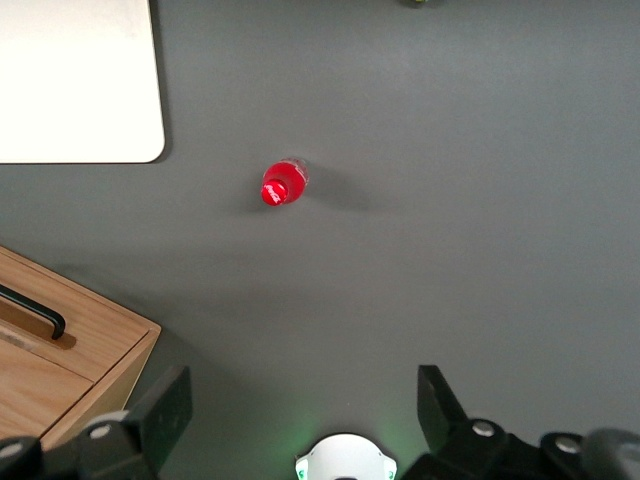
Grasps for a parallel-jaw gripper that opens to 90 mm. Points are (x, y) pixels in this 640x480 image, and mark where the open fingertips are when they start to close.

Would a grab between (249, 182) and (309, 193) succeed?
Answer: Yes

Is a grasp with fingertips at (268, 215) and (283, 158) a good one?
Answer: Yes

